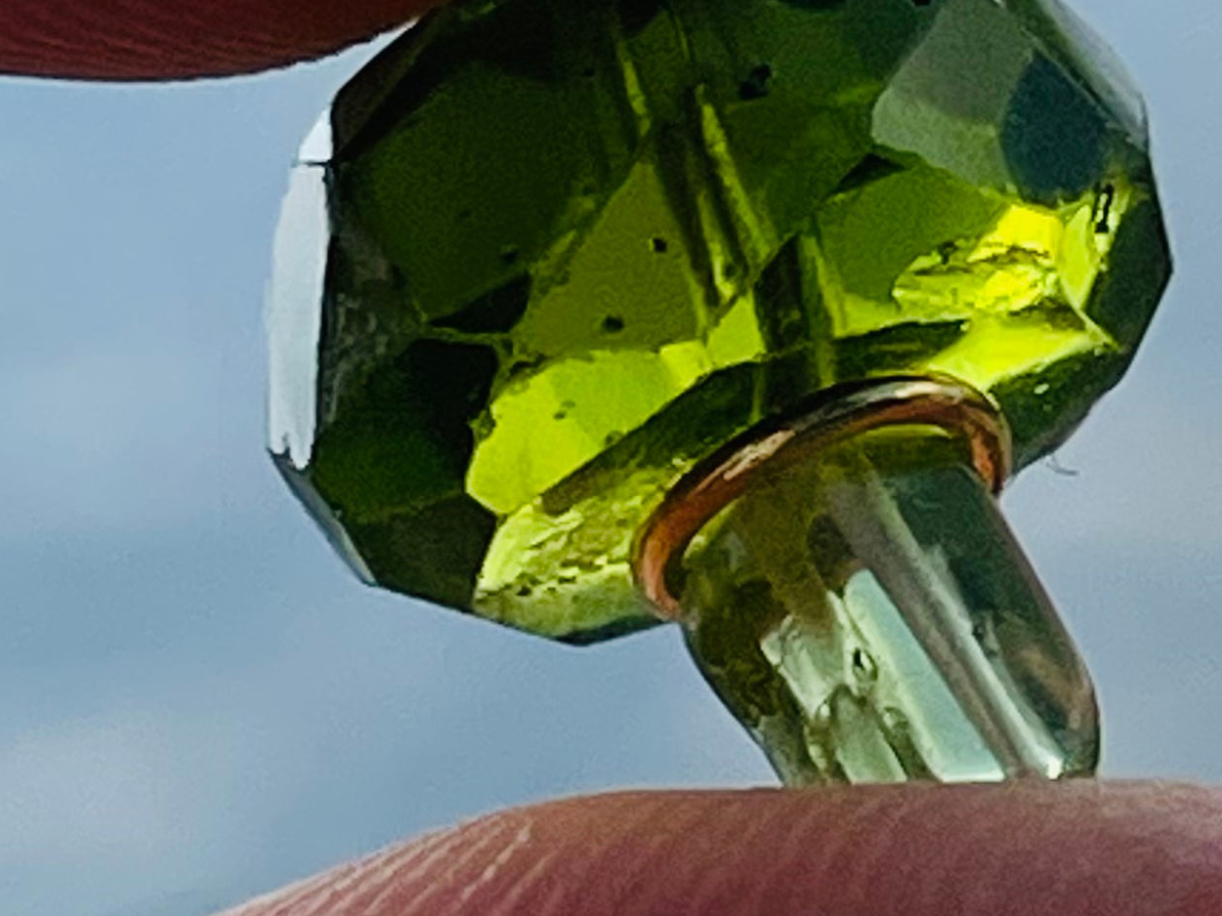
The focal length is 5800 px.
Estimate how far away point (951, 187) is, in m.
0.077
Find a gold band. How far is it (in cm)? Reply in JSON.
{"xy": [804, 442], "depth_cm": 7.8}
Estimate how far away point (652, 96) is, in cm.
7.6
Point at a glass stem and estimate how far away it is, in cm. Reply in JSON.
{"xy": [883, 615], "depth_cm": 7.8}
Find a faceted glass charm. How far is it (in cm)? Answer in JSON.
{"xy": [690, 233], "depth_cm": 7.6}
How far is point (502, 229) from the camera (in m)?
0.076
